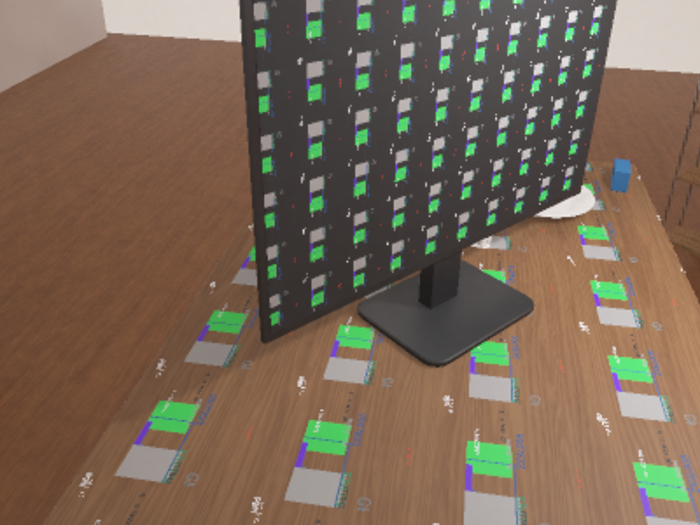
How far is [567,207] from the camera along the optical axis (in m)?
1.247

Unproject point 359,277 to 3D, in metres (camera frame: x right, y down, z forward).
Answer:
(0.012, 0.018, 0.816)

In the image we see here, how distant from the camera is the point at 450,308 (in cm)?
96.5

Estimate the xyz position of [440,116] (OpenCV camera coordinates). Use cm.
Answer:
(10.7, -17.2, 78.6)

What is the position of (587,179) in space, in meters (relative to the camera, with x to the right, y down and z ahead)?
(0.488, -0.170, 1.362)

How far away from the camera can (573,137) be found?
1001 mm

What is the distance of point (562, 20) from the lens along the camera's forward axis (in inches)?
33.91

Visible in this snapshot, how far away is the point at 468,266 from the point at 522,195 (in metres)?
0.150

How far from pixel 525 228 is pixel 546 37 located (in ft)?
1.339

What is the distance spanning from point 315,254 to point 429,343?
236 millimetres

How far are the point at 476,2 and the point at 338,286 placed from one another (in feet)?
1.189

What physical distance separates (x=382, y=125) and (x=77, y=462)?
63.14 inches

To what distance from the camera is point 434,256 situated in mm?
898

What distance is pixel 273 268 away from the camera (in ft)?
2.360

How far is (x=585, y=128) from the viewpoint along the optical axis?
3.327 feet

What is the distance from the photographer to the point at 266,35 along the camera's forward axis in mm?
592

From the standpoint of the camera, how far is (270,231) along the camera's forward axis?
2.277ft
